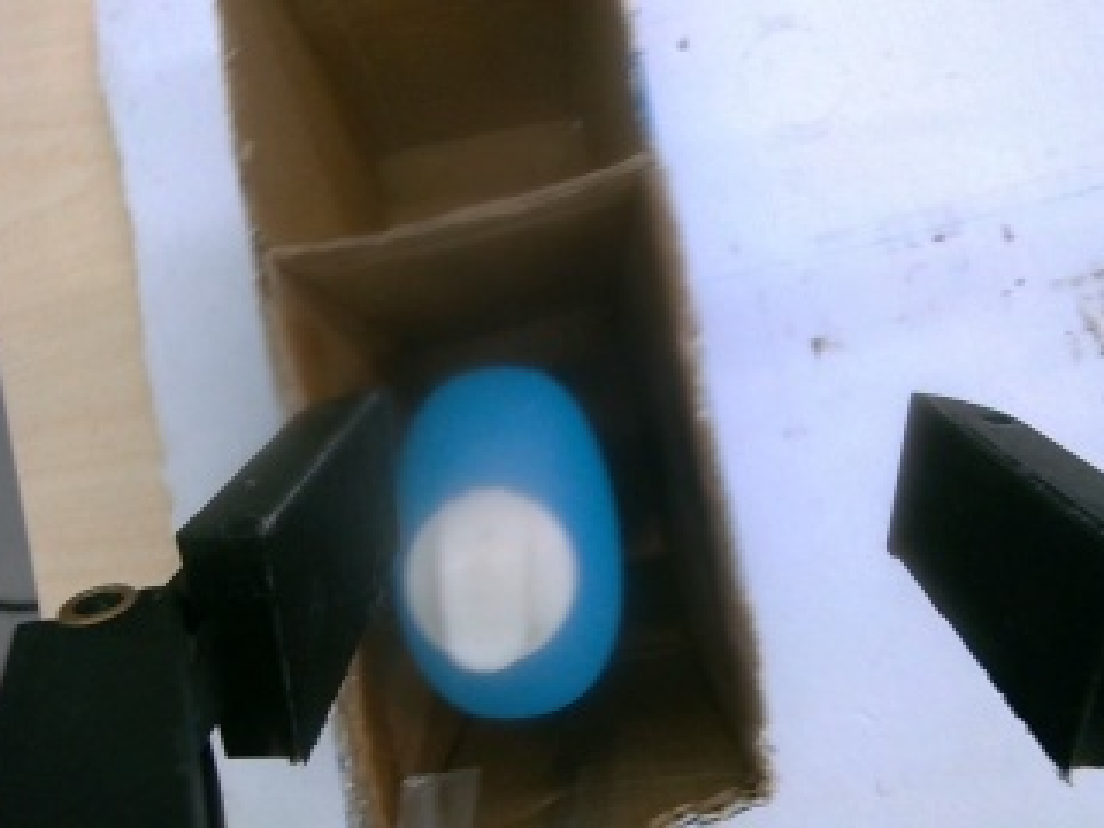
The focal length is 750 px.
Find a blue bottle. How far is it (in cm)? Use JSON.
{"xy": [508, 533], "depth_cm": 14.2}
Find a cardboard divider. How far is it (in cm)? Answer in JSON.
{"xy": [464, 215], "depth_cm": 18.3}
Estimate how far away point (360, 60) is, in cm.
27.3
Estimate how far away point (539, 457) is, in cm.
16.2
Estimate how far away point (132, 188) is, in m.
0.358
